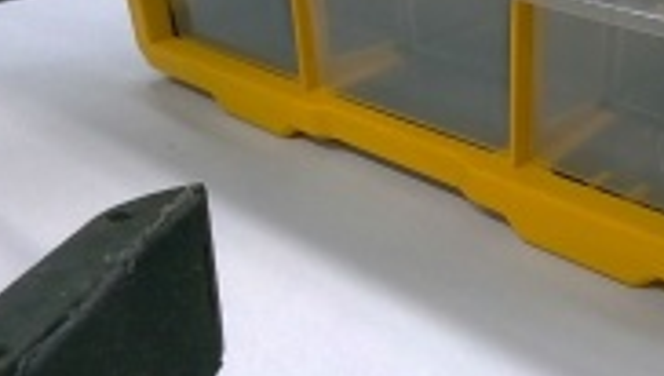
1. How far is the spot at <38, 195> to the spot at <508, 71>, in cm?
20.8 cm
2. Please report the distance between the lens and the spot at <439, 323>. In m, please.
0.257 m
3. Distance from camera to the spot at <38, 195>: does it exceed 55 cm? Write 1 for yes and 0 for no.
0
